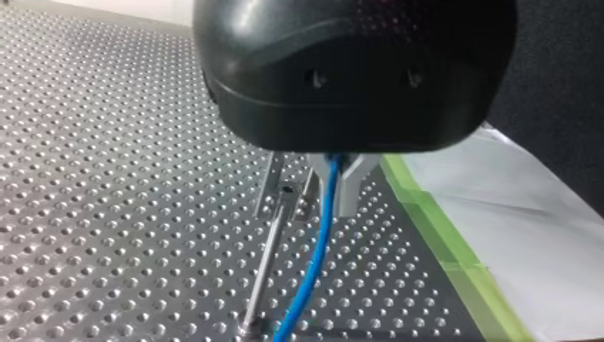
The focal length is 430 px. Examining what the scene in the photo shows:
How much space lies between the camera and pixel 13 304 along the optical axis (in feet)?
0.898

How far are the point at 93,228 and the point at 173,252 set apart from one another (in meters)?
0.065

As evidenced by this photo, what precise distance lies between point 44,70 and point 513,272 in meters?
0.580

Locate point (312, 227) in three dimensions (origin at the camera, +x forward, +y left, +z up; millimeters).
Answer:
(413, -5, -41)

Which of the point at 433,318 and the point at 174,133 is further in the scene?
the point at 174,133

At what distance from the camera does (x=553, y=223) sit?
559 mm

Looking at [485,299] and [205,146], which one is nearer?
[485,299]

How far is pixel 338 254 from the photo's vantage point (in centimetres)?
39.1

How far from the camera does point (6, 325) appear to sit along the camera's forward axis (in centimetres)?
26.1

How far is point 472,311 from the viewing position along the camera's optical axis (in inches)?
14.85

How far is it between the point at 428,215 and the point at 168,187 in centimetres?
27.7

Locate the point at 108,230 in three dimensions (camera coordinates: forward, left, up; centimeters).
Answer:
(34.5, 15.7, -3.6)

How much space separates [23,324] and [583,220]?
647 mm

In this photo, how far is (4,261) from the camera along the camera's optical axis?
300 mm

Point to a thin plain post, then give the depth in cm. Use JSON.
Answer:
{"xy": [264, 262], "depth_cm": 26.7}

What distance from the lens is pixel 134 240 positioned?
344 millimetres

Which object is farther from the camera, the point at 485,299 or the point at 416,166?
the point at 416,166

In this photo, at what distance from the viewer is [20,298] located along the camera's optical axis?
0.912 ft

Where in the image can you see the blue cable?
(318, 257)
